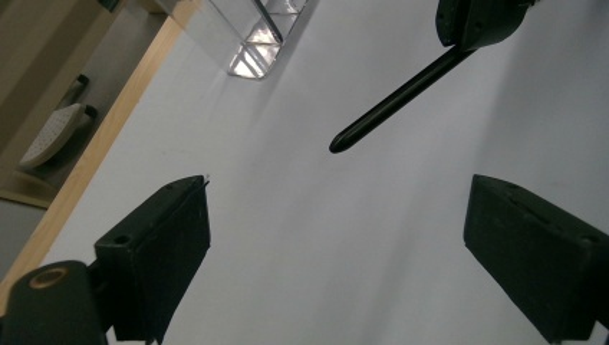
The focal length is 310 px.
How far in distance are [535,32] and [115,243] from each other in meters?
0.277

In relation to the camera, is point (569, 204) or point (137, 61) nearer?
point (569, 204)

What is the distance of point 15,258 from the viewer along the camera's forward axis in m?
1.170

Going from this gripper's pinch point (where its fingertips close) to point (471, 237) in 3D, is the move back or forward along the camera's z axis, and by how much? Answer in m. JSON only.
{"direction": "back", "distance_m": 0.017}

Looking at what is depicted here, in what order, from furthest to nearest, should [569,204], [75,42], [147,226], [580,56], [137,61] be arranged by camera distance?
[137,61] > [75,42] > [580,56] > [569,204] > [147,226]

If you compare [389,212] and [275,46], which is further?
[275,46]

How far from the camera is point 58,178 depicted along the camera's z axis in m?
1.578

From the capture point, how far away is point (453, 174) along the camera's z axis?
0.204m

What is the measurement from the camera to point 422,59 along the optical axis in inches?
9.71

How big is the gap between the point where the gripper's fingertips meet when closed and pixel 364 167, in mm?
125

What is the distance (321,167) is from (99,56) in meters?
2.211

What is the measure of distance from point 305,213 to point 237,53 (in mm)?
169

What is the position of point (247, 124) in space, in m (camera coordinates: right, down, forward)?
(-0.055, -0.046, 0.300)

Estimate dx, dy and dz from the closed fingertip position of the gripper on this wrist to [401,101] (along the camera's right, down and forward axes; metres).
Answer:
(0.031, -0.037, 0.017)

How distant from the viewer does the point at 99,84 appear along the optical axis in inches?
69.77

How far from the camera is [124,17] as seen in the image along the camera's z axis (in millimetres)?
1973

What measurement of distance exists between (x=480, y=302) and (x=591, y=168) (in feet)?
0.320

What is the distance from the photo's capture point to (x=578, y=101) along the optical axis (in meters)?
0.190

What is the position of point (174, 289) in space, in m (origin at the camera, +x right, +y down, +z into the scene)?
(-0.032, 0.029, 0.076)

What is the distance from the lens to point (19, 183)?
1.332 m

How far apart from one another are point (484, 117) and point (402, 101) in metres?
0.113

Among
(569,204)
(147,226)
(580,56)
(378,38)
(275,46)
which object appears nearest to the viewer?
(147,226)

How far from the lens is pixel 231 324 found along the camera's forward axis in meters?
0.229

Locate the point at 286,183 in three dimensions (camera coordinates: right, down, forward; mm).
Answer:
(-15, 9, 256)

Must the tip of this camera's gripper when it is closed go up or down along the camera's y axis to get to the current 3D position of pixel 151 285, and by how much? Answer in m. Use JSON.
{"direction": "down", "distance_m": 0.017}

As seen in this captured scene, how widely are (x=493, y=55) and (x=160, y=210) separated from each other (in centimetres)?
24.5

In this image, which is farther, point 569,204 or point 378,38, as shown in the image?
point 378,38
